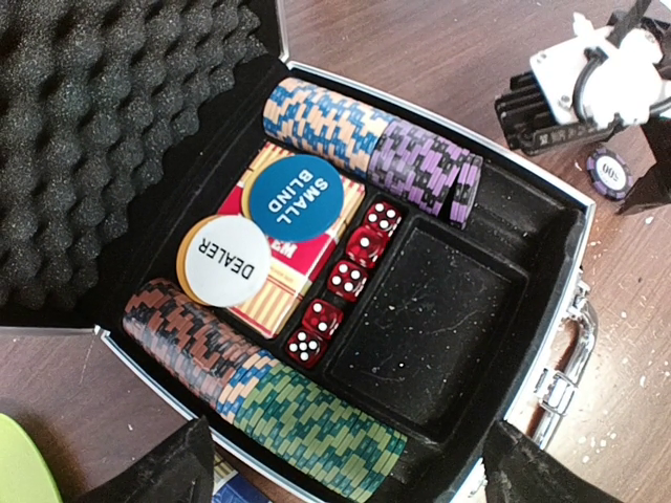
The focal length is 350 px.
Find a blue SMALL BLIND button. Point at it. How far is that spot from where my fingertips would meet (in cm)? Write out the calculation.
Where the fingertips would meet: at (348, 444), depth ~ 9.3 cm
Blue SMALL BLIND button: at (294, 199), depth ~ 17.4 cm
Forward = object depth - fingertip depth = 17.4 - 9.3 = 8.1 cm
Right of the fingertips ~ -2.6 cm
Down from the fingertips ~ -8.4 cm
Total distance = sqrt(forward**2 + right**2 + down**2) = sqrt(8.1**2 + (-2.6)**2 + (-8.4)**2) = 12.0 cm
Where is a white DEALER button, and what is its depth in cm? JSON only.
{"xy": [222, 260], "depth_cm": 16.9}
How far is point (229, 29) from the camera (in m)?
0.150
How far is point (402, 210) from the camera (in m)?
0.185
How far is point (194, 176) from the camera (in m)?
0.177
